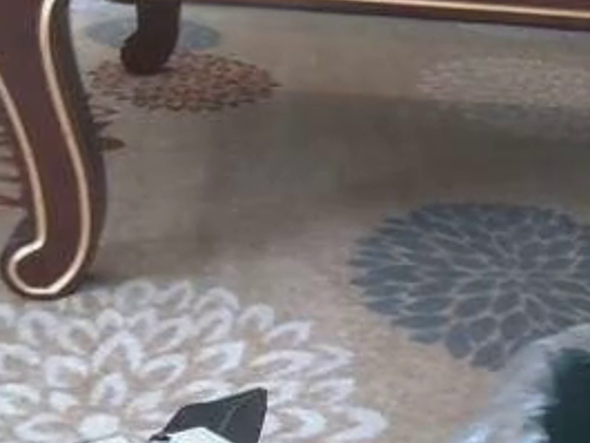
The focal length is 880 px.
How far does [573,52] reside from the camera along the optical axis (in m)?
1.82

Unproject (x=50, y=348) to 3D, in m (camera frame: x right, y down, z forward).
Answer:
(-0.216, 0.113, 0.827)

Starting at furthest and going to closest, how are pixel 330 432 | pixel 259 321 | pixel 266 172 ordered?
pixel 266 172
pixel 259 321
pixel 330 432

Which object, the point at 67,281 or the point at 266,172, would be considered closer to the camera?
the point at 67,281

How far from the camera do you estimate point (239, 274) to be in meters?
0.95

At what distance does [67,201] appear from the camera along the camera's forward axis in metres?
0.86

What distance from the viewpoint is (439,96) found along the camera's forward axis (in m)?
1.51

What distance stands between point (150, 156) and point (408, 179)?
347 mm

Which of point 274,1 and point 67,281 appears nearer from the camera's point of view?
point 274,1

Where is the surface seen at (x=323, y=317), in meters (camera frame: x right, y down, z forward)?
(0.031, 0.095, 0.883)

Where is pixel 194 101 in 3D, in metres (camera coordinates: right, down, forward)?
(-0.152, -0.189, 1.413)

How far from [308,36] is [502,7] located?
1.04 m

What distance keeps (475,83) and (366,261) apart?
0.72m

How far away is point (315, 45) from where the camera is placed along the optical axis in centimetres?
174.1

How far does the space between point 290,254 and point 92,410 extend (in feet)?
1.02

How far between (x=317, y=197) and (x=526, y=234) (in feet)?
0.88

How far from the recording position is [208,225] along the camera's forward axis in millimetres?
1048

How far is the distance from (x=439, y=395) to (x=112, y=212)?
18.68 inches

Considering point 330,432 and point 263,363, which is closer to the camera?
point 330,432

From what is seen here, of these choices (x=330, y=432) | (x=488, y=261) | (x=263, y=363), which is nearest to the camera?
(x=330, y=432)

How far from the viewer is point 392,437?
2.394ft

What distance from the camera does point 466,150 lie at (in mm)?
1294

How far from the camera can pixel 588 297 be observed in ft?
3.06
